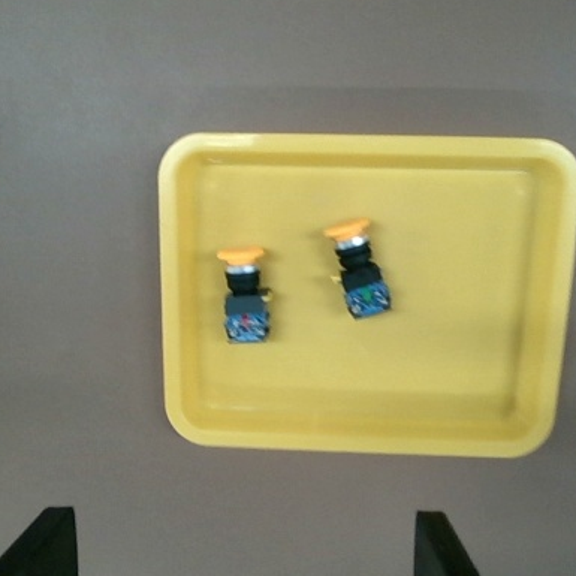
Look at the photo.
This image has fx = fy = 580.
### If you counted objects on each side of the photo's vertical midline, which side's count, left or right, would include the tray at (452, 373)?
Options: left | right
right

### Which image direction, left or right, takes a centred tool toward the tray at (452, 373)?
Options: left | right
right

